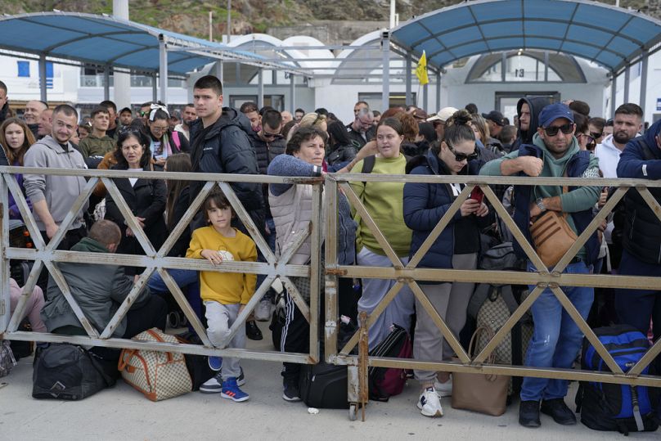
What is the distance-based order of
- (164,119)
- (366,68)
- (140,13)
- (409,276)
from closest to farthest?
(409,276) < (164,119) < (366,68) < (140,13)

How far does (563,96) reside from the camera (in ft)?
63.7

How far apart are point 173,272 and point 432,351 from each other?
193 centimetres

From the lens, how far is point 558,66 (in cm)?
1944

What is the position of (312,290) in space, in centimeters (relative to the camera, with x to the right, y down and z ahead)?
(-10, 41, 409)

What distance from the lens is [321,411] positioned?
416cm

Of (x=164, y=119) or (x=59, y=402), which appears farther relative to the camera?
(x=164, y=119)

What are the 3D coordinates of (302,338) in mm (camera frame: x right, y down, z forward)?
(-177, 737, 4312)

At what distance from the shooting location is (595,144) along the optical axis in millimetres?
6090

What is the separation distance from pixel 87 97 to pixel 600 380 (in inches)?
1393

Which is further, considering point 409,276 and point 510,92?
point 510,92

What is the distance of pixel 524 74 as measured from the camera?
1961 cm

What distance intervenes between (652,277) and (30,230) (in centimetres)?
370

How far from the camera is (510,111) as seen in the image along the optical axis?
19.9m

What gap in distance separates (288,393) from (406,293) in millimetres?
981

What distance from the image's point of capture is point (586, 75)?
62.7 ft

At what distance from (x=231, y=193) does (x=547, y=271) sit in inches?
72.6

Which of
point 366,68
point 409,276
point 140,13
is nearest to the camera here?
point 409,276

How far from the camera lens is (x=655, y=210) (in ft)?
11.9

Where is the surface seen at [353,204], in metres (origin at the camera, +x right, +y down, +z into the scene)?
(0.13, -0.09, 3.93)

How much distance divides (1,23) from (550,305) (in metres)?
10.3

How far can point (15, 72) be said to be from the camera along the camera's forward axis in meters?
33.9
